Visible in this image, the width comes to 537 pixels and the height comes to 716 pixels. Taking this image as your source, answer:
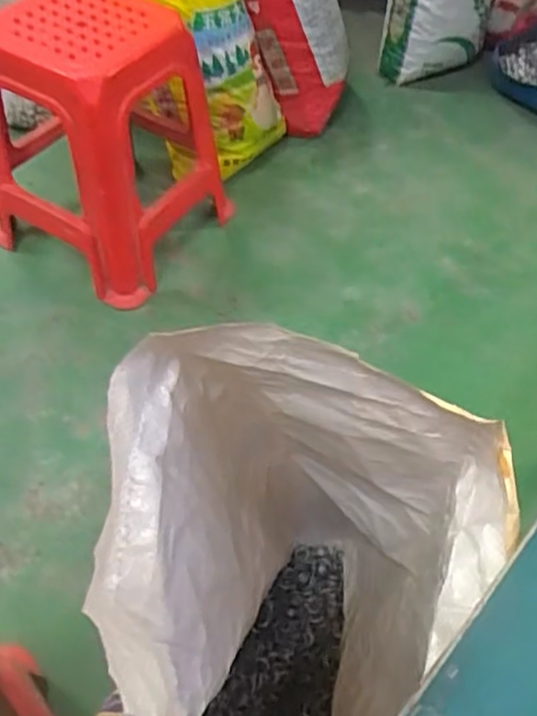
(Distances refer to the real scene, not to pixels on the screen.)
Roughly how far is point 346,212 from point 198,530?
1278 millimetres

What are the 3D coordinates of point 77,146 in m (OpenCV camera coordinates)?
(-0.354, -0.394, 1.283)

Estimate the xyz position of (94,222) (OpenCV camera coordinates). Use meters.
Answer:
(-0.346, -0.270, 1.378)

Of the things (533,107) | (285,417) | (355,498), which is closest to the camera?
(285,417)

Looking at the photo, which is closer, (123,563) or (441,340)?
(123,563)

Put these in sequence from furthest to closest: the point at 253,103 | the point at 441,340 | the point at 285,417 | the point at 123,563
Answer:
the point at 253,103 > the point at 441,340 > the point at 285,417 > the point at 123,563

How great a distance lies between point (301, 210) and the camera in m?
1.724

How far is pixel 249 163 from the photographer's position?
1713 mm

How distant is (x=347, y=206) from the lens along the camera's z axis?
171.6 cm

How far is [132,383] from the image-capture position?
51.0 cm

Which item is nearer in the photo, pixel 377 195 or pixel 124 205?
pixel 124 205

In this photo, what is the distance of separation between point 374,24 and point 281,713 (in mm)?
2153

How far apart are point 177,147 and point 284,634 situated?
46.77 inches

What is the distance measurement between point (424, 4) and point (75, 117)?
1215 mm

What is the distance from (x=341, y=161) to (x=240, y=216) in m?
0.337

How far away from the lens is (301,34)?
1.734 meters

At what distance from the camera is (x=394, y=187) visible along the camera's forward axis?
1.753 m

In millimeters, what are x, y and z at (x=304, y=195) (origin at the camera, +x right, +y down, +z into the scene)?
(92, -420, 1755)

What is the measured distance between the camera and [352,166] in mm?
1798

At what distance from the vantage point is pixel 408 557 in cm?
75.6

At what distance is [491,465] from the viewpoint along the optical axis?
514 mm

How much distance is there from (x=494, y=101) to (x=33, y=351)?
1525mm

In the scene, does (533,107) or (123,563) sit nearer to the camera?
(123,563)
